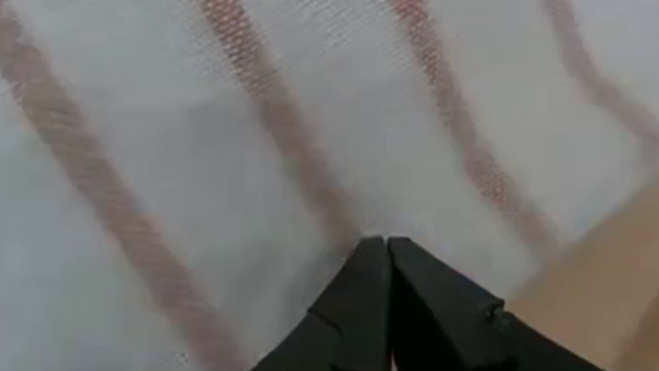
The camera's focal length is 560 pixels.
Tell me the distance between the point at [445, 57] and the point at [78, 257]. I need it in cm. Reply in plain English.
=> The segment joining the point at [445, 57] and the point at [78, 257] has a length of 8.1 centimeters.
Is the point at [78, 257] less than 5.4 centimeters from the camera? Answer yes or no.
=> No.
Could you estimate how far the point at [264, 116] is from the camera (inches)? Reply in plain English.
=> From the viewpoint of this photo, the point at [264, 116] is 4.2 inches away.
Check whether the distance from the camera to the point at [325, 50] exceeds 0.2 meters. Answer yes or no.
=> No.
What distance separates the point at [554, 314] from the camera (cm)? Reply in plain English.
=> The depth of the point at [554, 314] is 13.6 centimeters.
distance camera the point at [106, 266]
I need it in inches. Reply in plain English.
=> The range from the camera to the point at [106, 266] is 3.9 inches.
